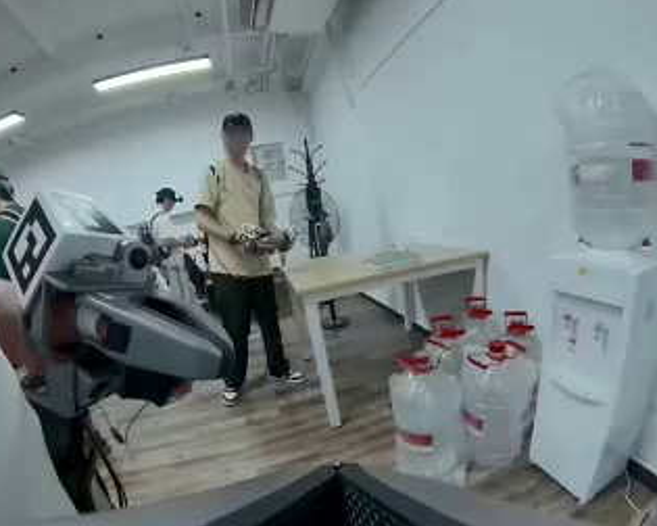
Can you see a wooden table? Return a boolean.
True
Locate the dispenser and estimate the distance from the camera (m). Don't guess: give "None" if it isn't shown.
(601, 337), 0.72 metres
